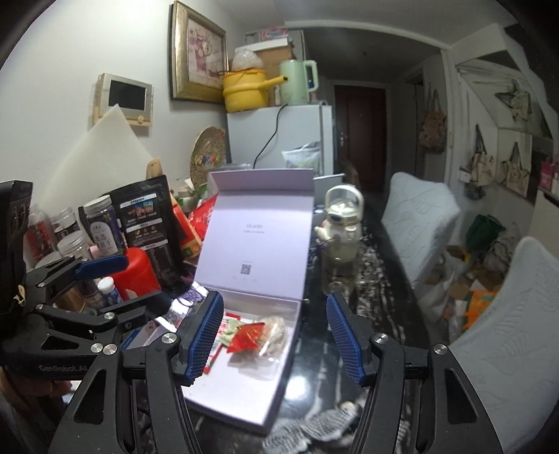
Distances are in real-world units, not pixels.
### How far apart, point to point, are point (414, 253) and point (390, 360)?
Approximately 22.1 inches.

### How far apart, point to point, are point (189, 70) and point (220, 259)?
Approximately 31.1 inches.

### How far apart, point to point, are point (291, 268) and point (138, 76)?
Approximately 29.6 inches.

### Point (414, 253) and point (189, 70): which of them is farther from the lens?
Looks like point (189, 70).

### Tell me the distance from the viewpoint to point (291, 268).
The depth is 15.1 inches.

